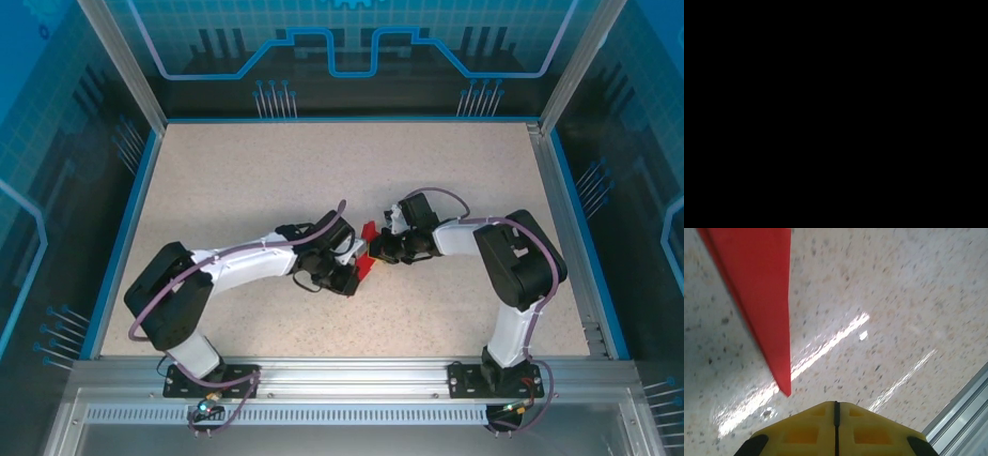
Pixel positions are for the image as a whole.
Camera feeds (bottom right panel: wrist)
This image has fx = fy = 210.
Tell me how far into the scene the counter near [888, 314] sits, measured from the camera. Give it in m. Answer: I'd say 0.158 m.
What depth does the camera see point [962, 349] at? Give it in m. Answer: Around 0.210 m.
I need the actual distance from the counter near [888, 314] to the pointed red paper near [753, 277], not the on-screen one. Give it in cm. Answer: It comes to 9.7 cm.
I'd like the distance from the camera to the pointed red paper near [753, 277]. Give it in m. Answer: Approximately 0.111 m.
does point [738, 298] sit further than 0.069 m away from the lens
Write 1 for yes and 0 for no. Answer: 1
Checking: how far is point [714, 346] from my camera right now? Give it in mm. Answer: 111 mm from the camera.
